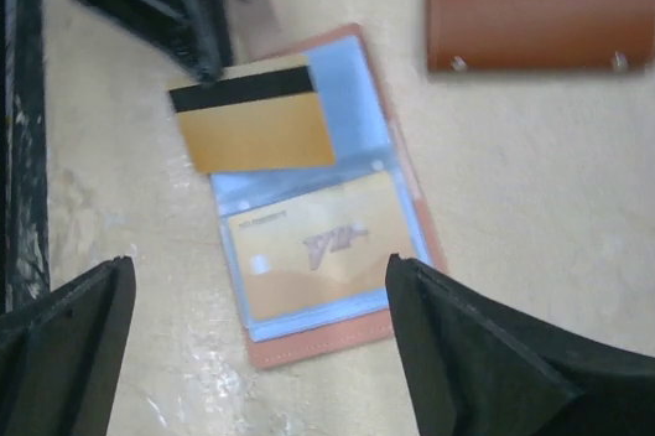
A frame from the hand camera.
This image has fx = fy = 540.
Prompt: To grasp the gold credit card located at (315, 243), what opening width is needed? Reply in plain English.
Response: Measured across, the gold credit card located at (315, 243) comes to 2 in.

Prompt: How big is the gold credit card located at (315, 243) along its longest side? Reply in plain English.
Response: In real life, the gold credit card located at (315, 243) is about 3 in long.

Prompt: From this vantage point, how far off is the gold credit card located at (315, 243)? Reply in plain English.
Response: The depth of the gold credit card located at (315, 243) is 11 in.

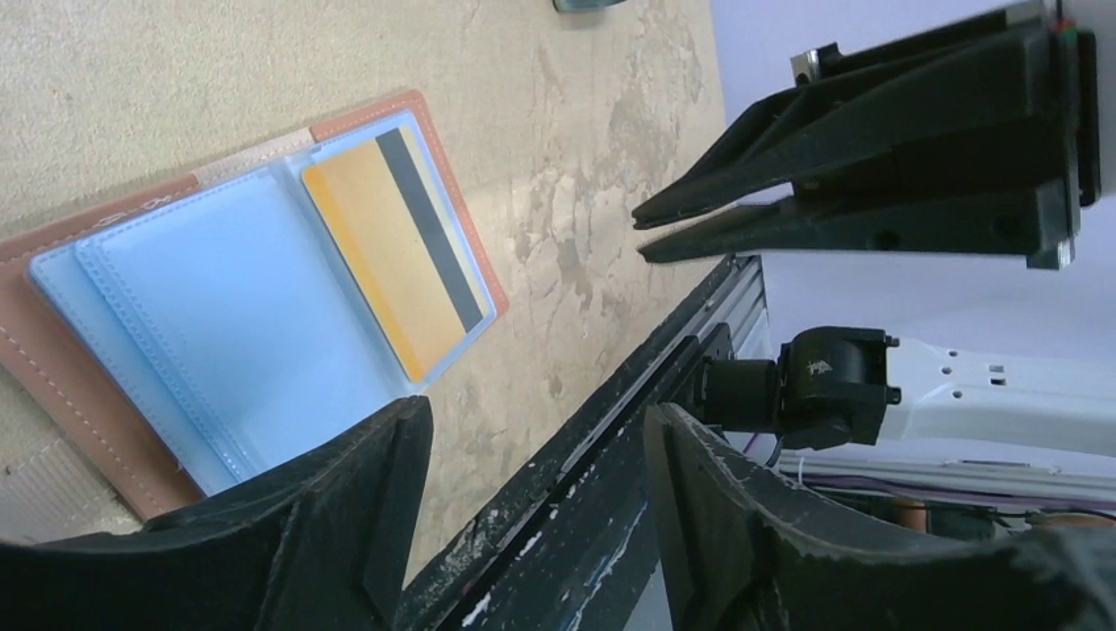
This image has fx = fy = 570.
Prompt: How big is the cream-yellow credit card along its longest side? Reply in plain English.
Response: In real life, the cream-yellow credit card is about 3 in long.

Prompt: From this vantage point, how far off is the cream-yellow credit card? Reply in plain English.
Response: The depth of the cream-yellow credit card is 8 in.

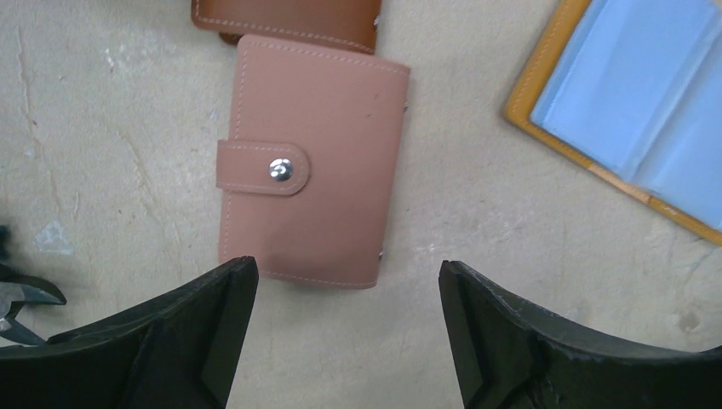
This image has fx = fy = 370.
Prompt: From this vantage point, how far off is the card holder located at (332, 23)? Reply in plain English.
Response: The depth of the card holder located at (332, 23) is 6 in.

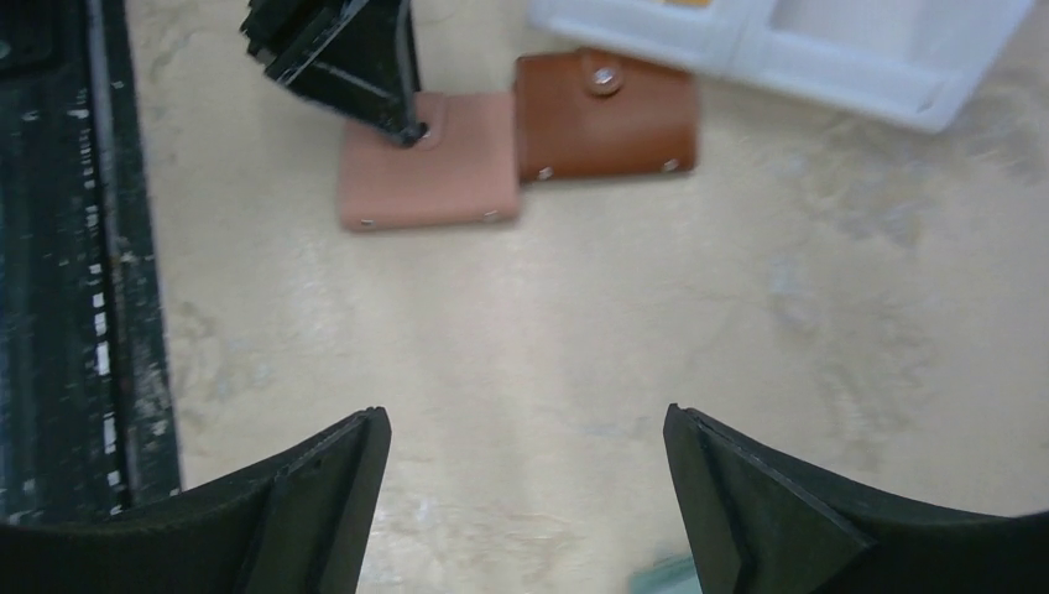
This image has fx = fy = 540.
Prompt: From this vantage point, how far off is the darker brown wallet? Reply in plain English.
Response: The depth of the darker brown wallet is 12 in.

